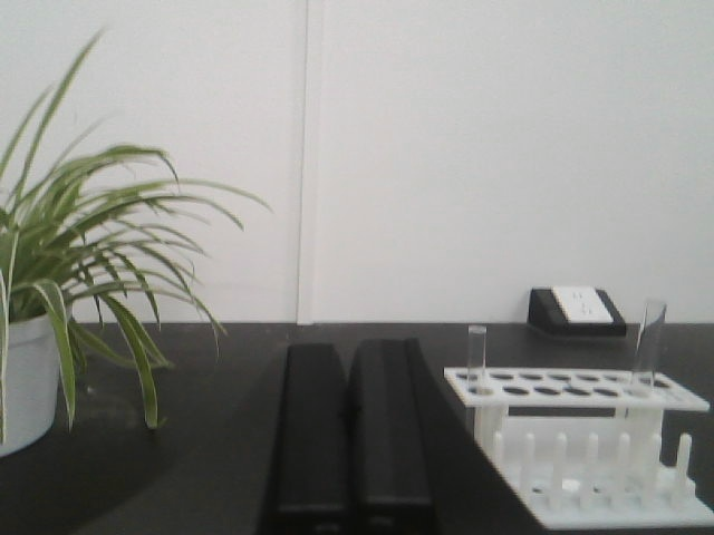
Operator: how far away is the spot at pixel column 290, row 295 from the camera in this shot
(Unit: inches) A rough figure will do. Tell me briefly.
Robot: The z-distance from the camera to the spot at pixel column 290, row 295 is 39 inches.
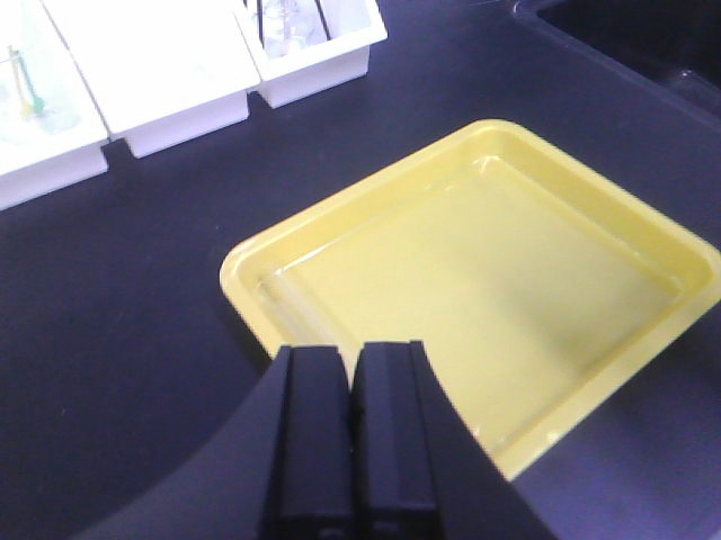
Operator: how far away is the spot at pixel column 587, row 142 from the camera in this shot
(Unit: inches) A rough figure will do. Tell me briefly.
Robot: The z-distance from the camera to the spot at pixel column 587, row 142 is 23 inches.
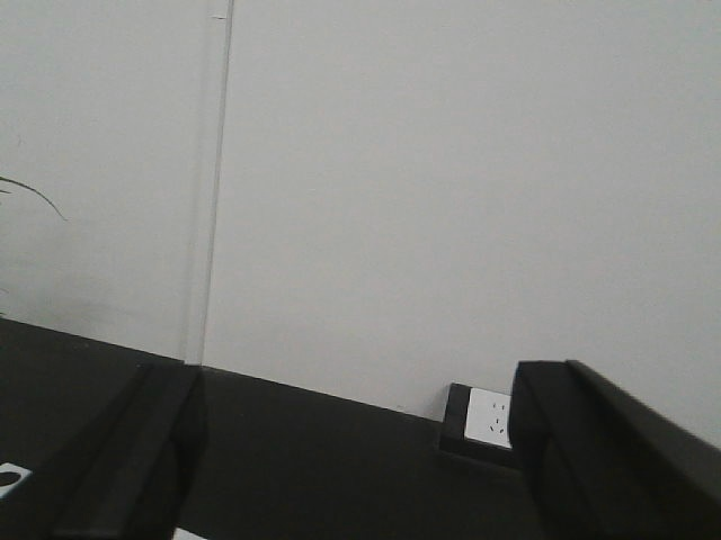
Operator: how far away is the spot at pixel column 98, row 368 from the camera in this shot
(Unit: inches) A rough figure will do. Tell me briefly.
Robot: The z-distance from the camera to the spot at pixel column 98, row 368 is 36 inches.
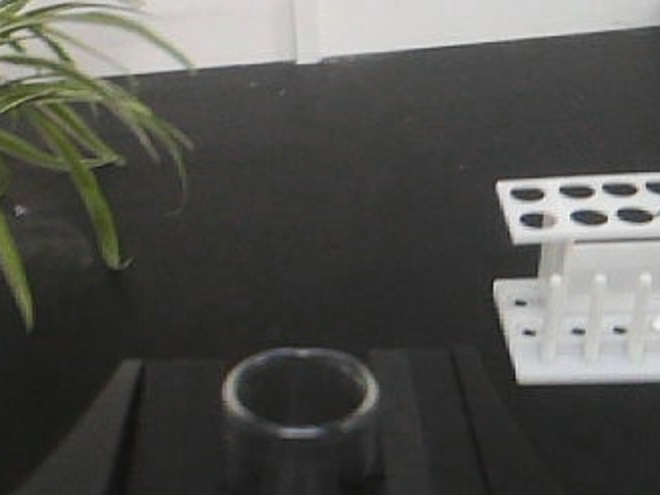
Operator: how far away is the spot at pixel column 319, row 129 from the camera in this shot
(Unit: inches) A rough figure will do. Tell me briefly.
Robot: The z-distance from the camera to the spot at pixel column 319, row 129 is 38 inches.
